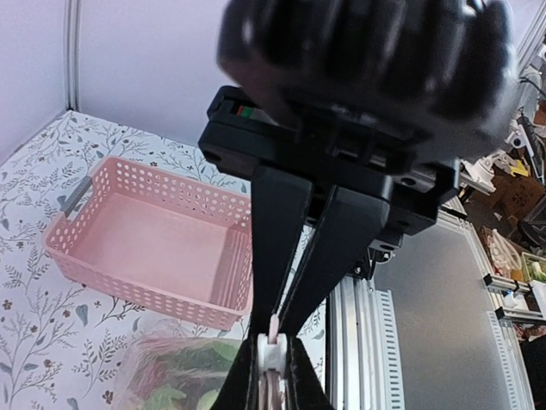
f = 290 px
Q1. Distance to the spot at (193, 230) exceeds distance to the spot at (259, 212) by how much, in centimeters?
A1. 40.1 cm.

